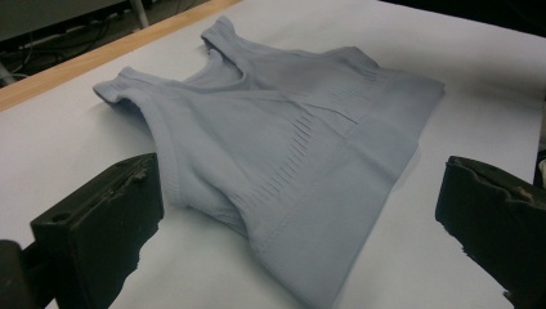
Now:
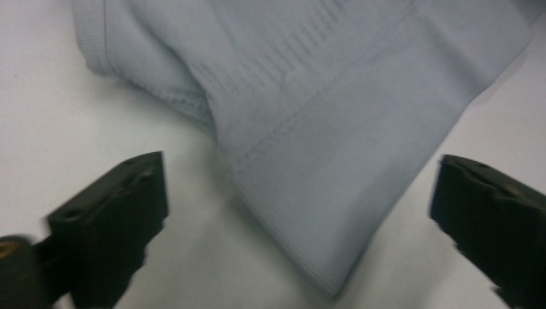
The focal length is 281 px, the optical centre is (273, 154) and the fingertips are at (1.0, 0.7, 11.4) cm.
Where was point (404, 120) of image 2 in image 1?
[353, 206]
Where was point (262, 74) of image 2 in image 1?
[266, 193]
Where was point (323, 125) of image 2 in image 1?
[305, 216]
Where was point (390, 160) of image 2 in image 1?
[348, 232]
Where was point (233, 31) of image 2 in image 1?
[247, 171]
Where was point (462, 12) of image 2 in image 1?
[373, 137]
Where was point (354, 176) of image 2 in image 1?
[328, 244]
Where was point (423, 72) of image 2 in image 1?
[358, 176]
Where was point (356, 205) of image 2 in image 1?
[332, 262]
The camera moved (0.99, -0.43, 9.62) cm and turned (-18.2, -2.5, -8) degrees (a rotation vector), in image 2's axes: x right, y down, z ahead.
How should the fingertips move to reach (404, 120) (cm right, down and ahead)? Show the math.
In image 1: (353, 206)
Lens distortion: small
With the camera's turn undone = (353, 206) rotated by (18.2, 2.5, 8) degrees = (363, 128)
Disparity in x = 363 − 404 = -41 px
Pixels from centre = 363 − 273 = 90 px
Depth = (focal length × move right − pixels from centre × move ahead) ÷ disparity = (281 × 0.99 − 90 × 9.62) ÷ (-41) = (278.19 − 865.8) ÷ (-41) = -587.61 ÷ (-41) = 14.3 cm
Right of the camera ≈ 6.8 cm
Down from the camera ≈ -1.8 cm
Offset = (right, down, depth) − fingertips = (6.8, -1.8, 14.3) − (1.0, 0.7, 11.4) = (5.8, -2.5, 2.9) cm
Between the fingers? no
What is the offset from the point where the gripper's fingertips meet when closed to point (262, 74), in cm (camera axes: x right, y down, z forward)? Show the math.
In image 1: (266, 193)
Lens distortion: small
With the camera's turn undone = (266, 193) rotated by (18.2, 2.5, 8) degrees = (279, 103)
Disparity in y = 103 − 74 = 29 px
Pixels from centre = 103 − 154 = -51 px
Depth = (focal length × move down − pixels from centre × move ahead) ÷ disparity = (281 × (-0.43) − (-51) × 9.62) ÷ 29 = (-120.83 − (-490.62)) ÷ 29 = 369.79 ÷ 29 = 12.8 cm
Right of the camera = (x − centre x) × depth ÷ focal length = (262 − 273) × 12.8 ÷ 281 = -0.5 cm
Down from the camera = (y − centre y) × depth ÷ focal length = (74 − 154) × 12.8 ÷ 281 = -3.6 cm
Offset = (right, down, depth) − fingertips = (-0.5, -3.6, 12.8) − (1.0, 0.7, 11.4) = (-1.5, -4.3, 1.4) cm
Between the fingers? no
